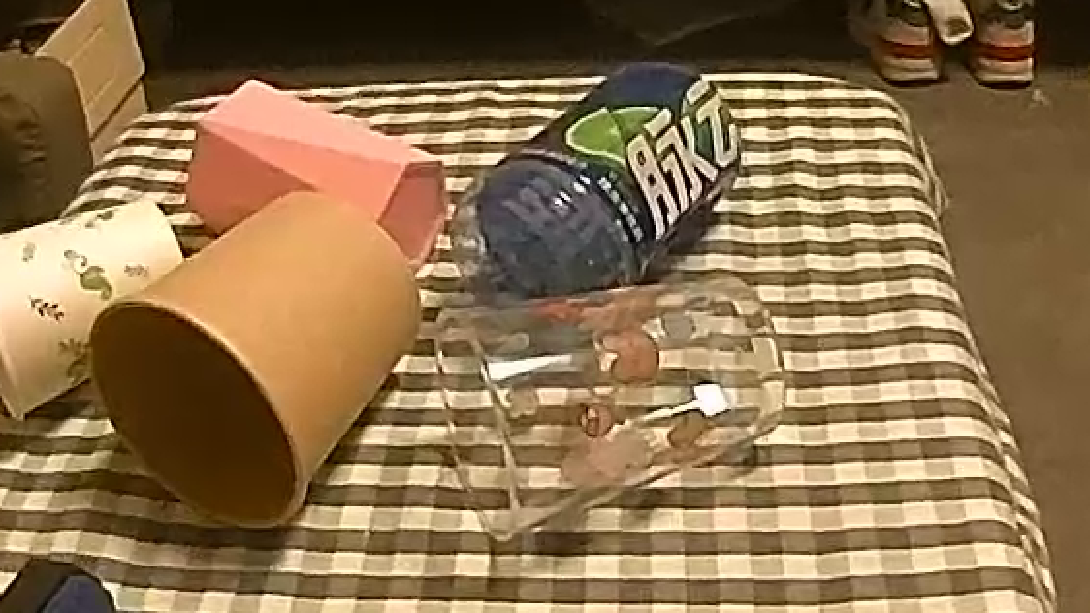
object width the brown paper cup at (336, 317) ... 3 inches
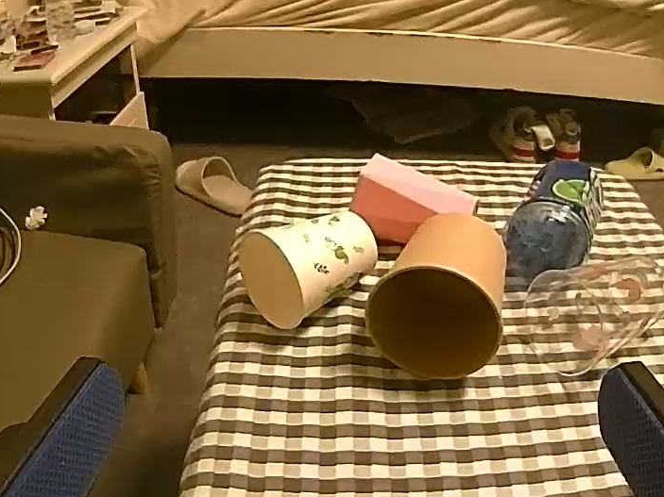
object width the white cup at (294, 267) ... 2 inches
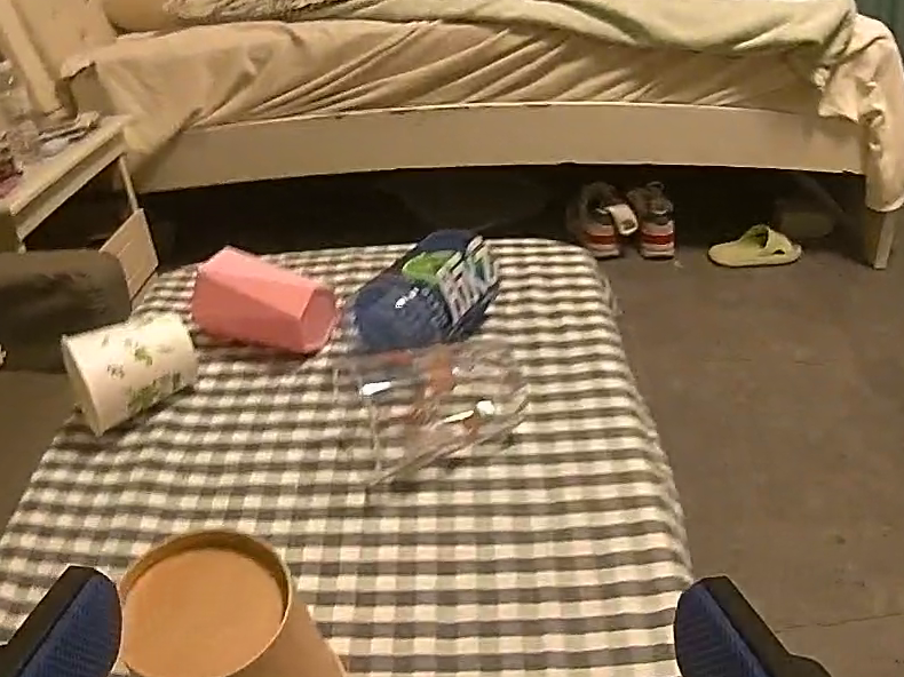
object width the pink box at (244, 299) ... 2 inches
